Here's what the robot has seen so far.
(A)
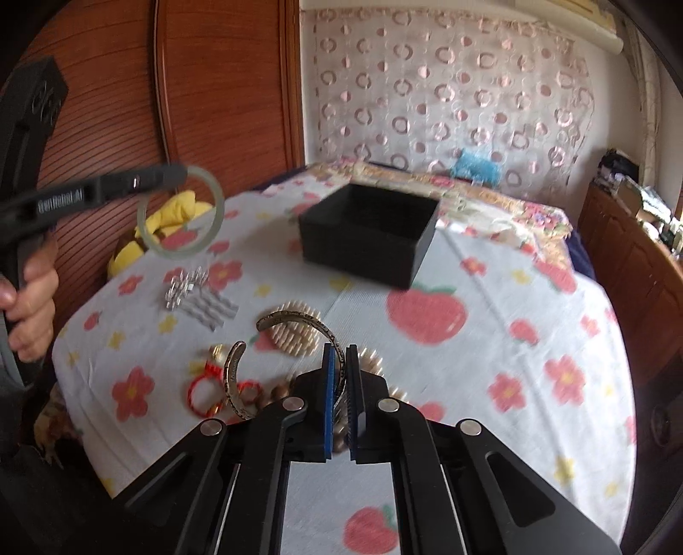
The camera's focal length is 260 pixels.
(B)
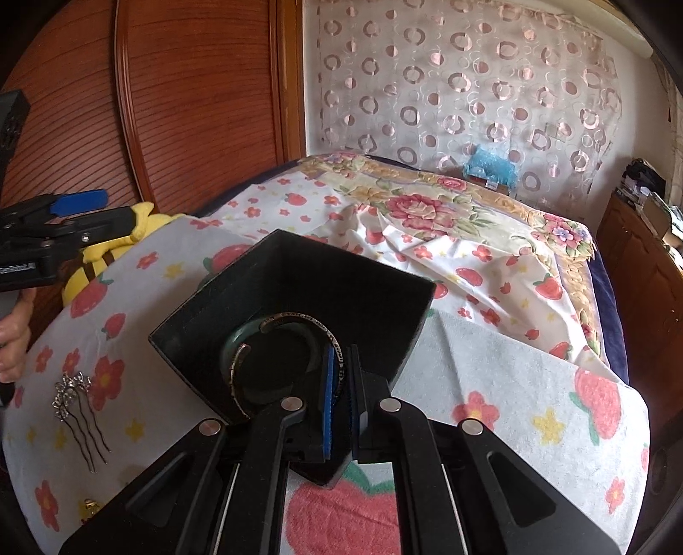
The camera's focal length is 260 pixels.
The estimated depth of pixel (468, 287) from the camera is 0.60 metres.
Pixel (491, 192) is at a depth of 1.01 metres.
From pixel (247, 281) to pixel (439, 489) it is 0.18 metres.
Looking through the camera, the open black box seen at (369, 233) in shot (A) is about 0.24 metres away.
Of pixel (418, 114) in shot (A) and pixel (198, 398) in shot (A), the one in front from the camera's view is pixel (198, 398) in shot (A).
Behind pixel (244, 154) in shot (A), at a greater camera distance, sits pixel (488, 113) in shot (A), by 0.37 metres.
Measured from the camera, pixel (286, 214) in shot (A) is 0.40 metres away.
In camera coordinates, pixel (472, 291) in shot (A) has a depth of 0.26 metres.
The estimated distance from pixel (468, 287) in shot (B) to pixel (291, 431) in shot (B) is 0.63 metres.
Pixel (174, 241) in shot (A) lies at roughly 0.36 metres from the camera.
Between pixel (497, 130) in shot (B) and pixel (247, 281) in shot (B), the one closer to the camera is pixel (247, 281) in shot (B).
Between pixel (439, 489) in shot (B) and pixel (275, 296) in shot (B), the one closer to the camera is pixel (439, 489) in shot (B).
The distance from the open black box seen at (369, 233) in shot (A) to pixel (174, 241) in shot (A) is 0.32 metres.
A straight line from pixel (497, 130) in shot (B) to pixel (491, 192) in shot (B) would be 0.79 metres long.
